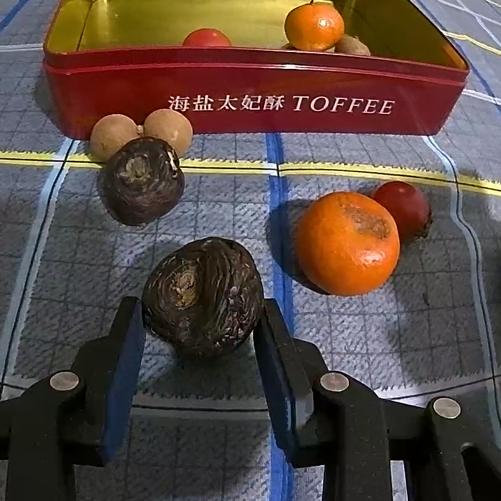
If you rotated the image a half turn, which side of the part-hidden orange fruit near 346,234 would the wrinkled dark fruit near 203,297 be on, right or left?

right

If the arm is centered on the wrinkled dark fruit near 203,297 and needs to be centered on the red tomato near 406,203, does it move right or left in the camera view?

right

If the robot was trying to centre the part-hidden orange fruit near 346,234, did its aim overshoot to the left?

yes

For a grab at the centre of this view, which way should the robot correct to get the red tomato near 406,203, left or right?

right

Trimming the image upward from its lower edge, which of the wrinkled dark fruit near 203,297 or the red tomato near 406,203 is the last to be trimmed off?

the red tomato

